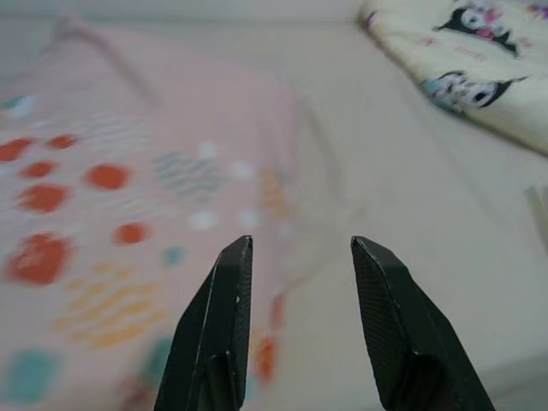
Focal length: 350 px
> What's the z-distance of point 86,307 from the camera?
roughly 215 millimeters
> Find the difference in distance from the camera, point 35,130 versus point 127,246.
roughly 58 millimeters
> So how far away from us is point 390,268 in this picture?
roughly 88 millimeters
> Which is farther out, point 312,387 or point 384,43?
point 384,43
